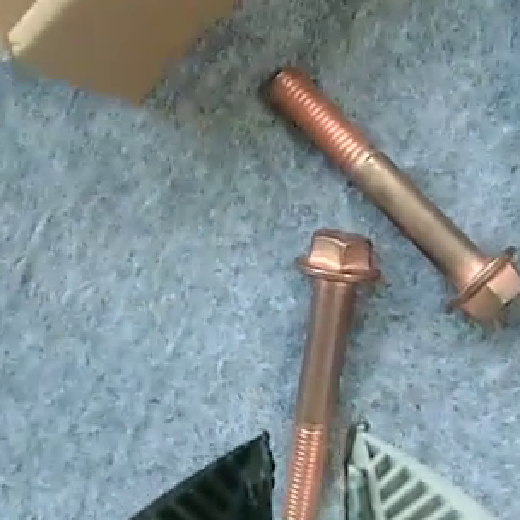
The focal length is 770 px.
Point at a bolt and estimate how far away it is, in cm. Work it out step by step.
Location: (322, 365)
Edges: (324, 489), (342, 232)
Span in pixels = sqrt((342 - 324)**2 + (489 - 232)**2) = 258 px
Actual span ~ 6.5 cm
Depth = focal length * actual span / span in pixels = 770 * 6.5 / 258 = 19.4 cm
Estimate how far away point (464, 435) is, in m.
0.186
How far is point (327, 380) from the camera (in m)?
0.187
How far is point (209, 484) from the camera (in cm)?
11.5
